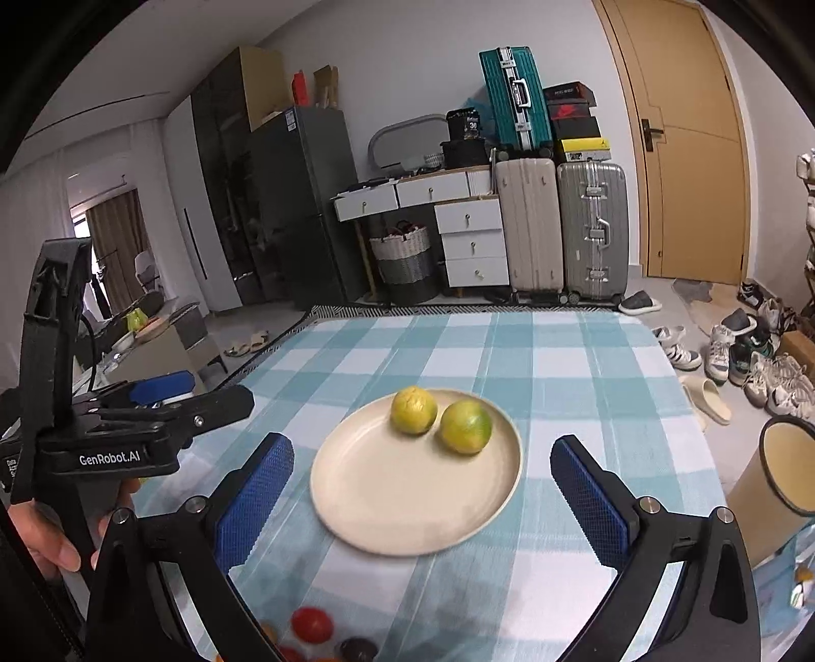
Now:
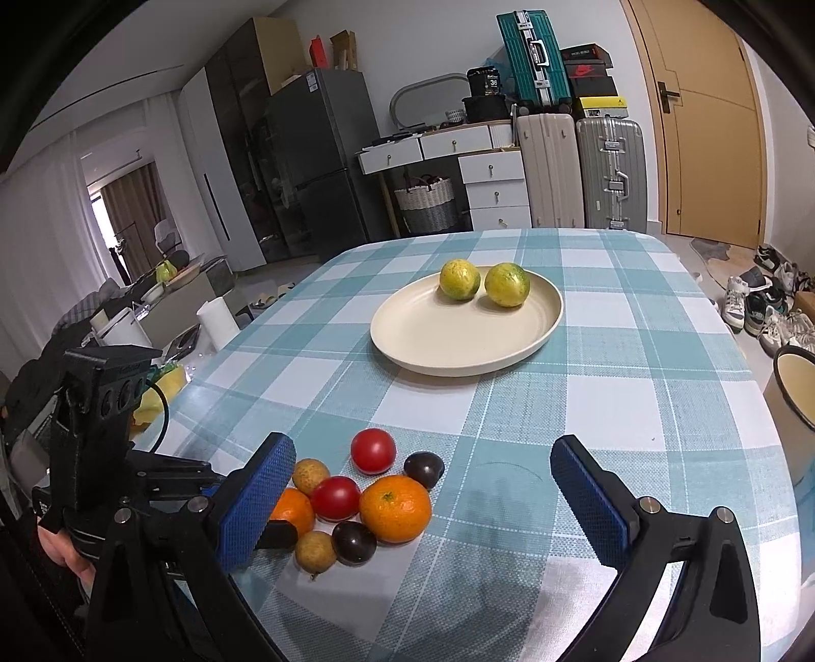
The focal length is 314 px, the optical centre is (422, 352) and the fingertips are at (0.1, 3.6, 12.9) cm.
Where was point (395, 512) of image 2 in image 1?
out of view
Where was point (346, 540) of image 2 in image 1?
out of view
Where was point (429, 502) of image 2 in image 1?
out of view
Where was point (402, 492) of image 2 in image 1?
out of view
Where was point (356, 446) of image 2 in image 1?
[297, 619]
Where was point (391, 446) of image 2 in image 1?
[328, 623]
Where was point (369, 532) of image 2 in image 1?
out of view
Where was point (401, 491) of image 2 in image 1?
out of view
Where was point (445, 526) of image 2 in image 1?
out of view
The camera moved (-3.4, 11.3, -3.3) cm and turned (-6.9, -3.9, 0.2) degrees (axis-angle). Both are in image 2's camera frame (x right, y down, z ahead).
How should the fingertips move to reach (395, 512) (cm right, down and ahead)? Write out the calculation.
In image 1: out of view, so can't triangulate
Depth by eye ≈ 15.6 cm
Right of the camera ≈ -1.5 cm
Down from the camera ≈ 8.8 cm
Offset = (right, down, depth) - fingertips = (-1.5, 8.8, 15.6) - (0.1, 3.6, 12.9) = (-1.6, 5.2, 2.7) cm
If I closed now, would that point be between the fingertips? no
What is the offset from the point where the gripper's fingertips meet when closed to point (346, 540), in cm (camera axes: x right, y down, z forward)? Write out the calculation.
In image 1: out of view, so can't triangulate
Depth by eye ≈ 15.3 cm
Right of the camera ≈ -4.4 cm
Down from the camera ≈ 10.8 cm
Offset = (right, down, depth) - fingertips = (-4.4, 10.8, 15.3) - (0.1, 3.6, 12.9) = (-4.5, 7.2, 2.4) cm
If I closed now, would that point be between the fingertips? no
